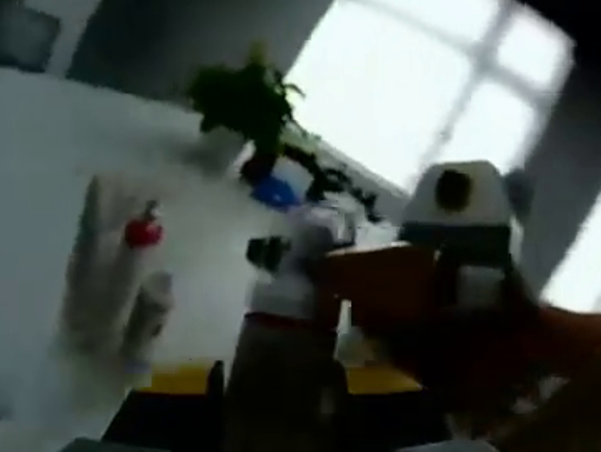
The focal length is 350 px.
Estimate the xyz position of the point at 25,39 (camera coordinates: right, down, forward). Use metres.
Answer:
(-1.428, -0.982, 1.247)

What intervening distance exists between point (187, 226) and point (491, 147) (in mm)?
2143

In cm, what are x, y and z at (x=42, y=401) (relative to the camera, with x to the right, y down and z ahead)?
(-20.7, 14.9, 20.7)

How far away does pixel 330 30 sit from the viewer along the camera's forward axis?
88.55 inches

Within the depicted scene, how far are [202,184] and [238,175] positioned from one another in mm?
247

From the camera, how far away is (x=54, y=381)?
9.07 inches

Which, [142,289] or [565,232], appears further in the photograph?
[565,232]

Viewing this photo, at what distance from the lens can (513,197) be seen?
0.201 m

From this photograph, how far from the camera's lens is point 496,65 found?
1975mm

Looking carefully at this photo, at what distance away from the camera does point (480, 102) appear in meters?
2.055

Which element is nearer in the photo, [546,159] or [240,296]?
[240,296]

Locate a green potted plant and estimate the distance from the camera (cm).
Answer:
(243, 109), 98.5 cm

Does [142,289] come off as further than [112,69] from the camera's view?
No

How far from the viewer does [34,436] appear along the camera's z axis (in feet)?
0.579

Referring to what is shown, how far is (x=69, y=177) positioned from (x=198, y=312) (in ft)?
1.097

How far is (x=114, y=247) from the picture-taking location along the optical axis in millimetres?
255

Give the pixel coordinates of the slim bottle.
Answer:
(145,284)

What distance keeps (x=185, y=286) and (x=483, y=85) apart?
91.78 inches

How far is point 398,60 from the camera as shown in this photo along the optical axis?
7.115 feet
